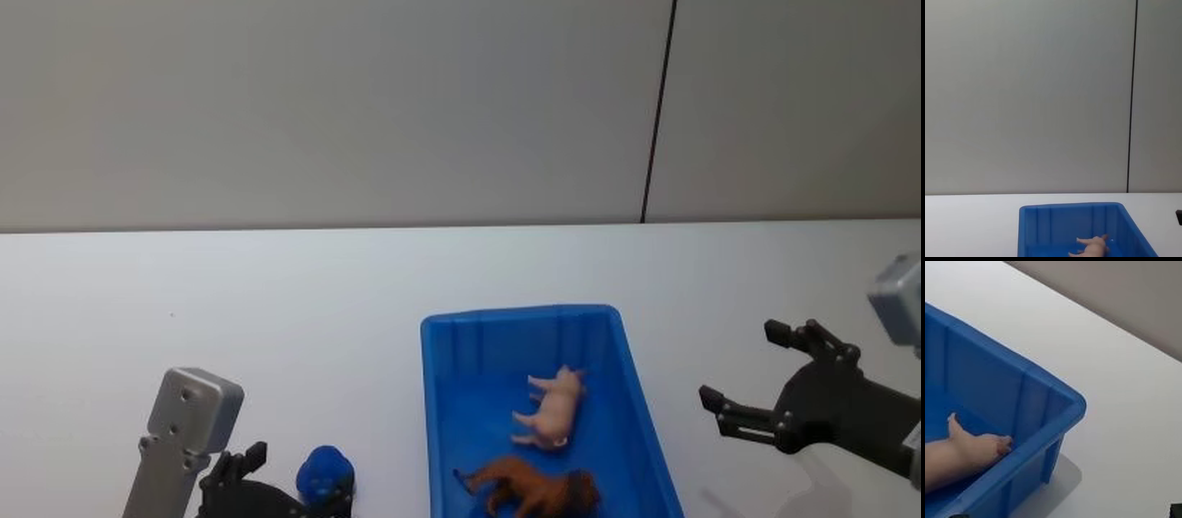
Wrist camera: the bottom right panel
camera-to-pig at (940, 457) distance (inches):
12.2
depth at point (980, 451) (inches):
12.8
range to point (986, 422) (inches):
14.8
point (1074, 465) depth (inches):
14.4
